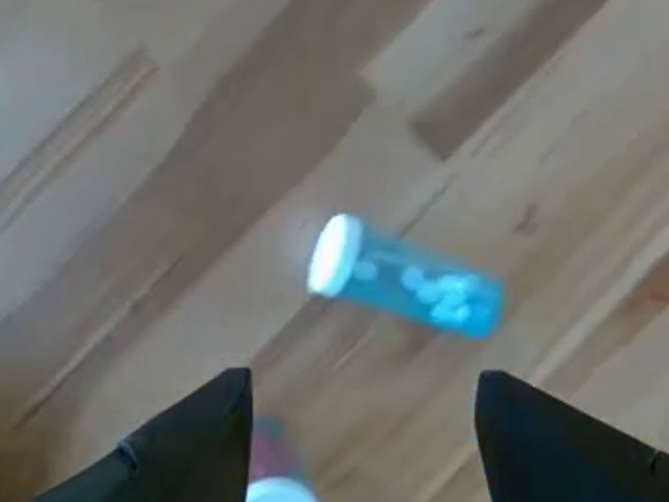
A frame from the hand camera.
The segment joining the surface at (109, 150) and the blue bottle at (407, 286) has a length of 112 mm.
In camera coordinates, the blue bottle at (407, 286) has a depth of 222 mm.
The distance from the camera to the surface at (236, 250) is 222 mm.
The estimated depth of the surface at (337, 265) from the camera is 212 mm.
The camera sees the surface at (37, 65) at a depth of 206 mm.
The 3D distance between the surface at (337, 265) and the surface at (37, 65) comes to 118 mm.
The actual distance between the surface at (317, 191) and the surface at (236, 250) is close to 36 mm.
